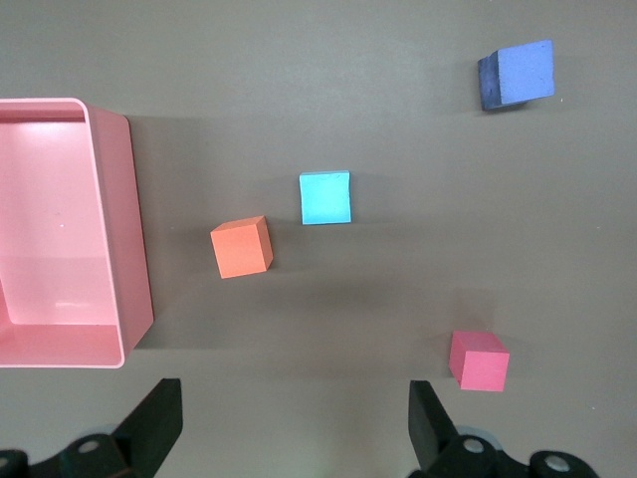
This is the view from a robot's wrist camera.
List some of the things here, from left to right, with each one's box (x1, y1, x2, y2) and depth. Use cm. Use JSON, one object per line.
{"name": "pink plastic bin", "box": [0, 99, 153, 367], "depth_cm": 56.0}
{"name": "orange cube", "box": [211, 216, 273, 279], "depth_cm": 47.7}
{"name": "cyan cube", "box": [300, 170, 351, 225], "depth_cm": 45.5}
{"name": "pink cube", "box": [449, 331, 510, 391], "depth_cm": 51.0}
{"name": "cyan cube", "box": [478, 40, 554, 111], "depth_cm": 42.1}

